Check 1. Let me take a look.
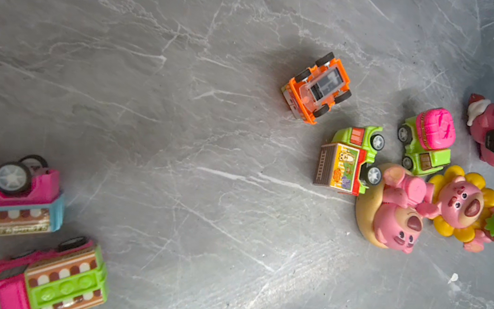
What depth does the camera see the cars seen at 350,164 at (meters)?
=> 0.209 m
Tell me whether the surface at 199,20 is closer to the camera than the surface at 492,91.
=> Yes
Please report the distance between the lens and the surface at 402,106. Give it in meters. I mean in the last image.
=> 0.257 m
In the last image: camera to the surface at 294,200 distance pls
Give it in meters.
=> 0.226 m
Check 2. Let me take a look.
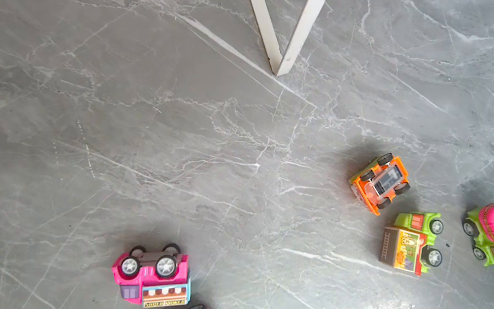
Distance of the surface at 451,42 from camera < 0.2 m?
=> No
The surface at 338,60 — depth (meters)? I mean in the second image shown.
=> 0.274 m
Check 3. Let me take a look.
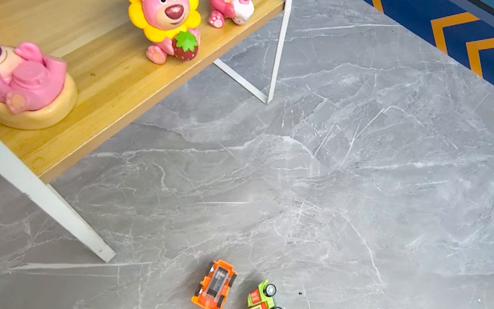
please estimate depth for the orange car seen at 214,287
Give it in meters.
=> 0.318 m
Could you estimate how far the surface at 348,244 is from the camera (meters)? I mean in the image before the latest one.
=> 0.258 m
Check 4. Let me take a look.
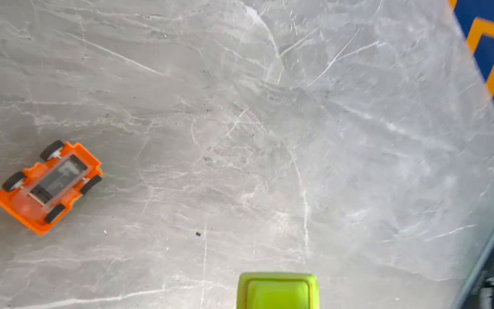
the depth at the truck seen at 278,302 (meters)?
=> 0.096 m
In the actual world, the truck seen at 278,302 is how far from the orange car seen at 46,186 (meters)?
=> 0.144 m
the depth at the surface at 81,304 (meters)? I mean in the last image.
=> 0.200 m
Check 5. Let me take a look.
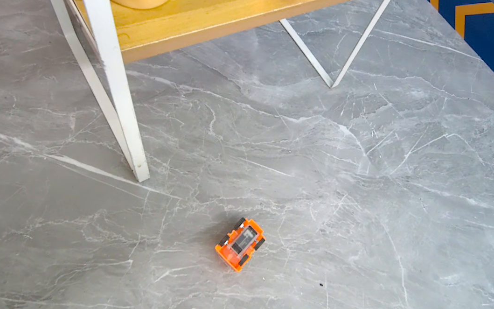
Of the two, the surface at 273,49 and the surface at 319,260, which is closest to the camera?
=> The surface at 319,260
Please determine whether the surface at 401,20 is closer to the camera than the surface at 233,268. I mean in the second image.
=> No
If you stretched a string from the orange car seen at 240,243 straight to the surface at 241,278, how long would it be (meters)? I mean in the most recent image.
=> 0.039 m
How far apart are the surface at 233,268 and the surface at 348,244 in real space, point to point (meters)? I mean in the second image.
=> 0.097 m
